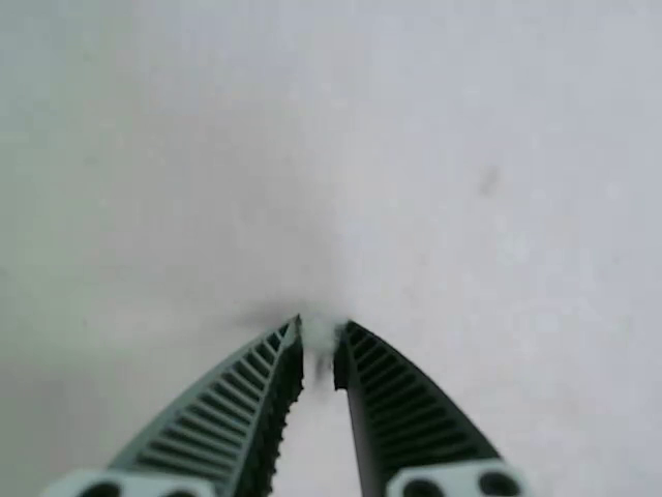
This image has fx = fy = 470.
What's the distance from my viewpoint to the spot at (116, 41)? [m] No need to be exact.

0.12 m.

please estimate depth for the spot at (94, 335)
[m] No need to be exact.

0.13 m.

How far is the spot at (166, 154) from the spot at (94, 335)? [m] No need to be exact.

0.05 m.

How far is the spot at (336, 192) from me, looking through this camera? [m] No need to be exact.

0.12 m.

